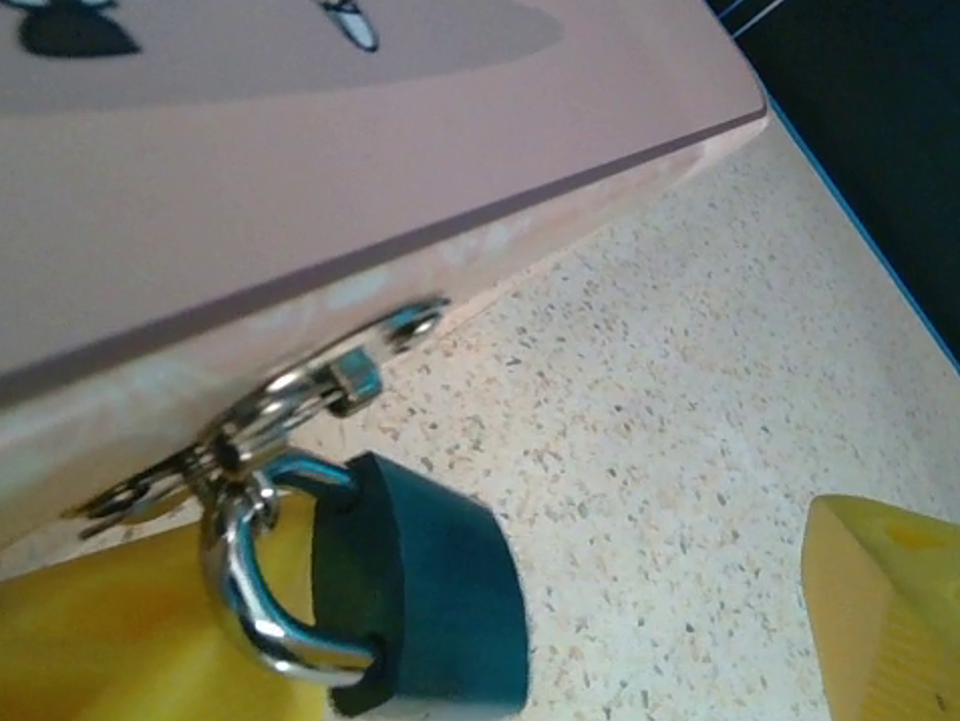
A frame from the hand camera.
The gripper must shift which way to line up with the hasp located at (272, 409), left or right? left
The padlock located at (415, 581) — left of the gripper or not? yes
How much up or down, in gripper terms, separates the jaws' aim from the hasp located at (272, 409)? Give it in cm. Count down as positive. -3
